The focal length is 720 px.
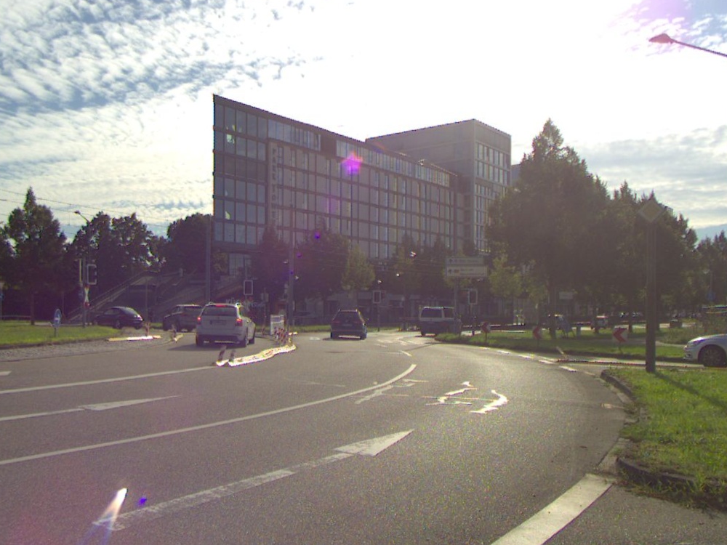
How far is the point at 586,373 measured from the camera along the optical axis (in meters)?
16.9

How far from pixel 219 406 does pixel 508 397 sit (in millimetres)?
4990

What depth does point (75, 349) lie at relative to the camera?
17787 millimetres

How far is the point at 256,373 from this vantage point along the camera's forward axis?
1357 centimetres

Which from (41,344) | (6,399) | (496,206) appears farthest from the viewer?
(496,206)

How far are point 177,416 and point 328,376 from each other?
5.34 m

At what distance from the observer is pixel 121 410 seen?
8.59 meters

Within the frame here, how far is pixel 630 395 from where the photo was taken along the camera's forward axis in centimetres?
1218

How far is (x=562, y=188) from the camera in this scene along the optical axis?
5075cm

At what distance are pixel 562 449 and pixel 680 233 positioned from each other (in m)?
76.0

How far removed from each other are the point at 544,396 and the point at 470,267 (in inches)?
1291

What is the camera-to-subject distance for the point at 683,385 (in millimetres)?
12945

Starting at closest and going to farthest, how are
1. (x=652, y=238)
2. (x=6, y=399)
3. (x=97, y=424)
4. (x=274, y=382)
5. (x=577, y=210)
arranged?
(x=97, y=424) → (x=6, y=399) → (x=274, y=382) → (x=577, y=210) → (x=652, y=238)

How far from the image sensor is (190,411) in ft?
28.6

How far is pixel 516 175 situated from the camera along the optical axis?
54126 mm

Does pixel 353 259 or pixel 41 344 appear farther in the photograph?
pixel 353 259

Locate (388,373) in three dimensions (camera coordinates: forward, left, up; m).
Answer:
(14.78, -0.47, -1.99)

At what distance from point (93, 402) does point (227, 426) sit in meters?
2.45

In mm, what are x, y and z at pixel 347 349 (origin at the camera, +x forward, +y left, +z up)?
(21596, 524, -2245)

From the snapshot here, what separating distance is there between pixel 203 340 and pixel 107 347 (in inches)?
209

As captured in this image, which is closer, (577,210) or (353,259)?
(577,210)

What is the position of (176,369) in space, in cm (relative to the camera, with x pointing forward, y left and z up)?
(1392, 376, -187)

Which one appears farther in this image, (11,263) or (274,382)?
(11,263)
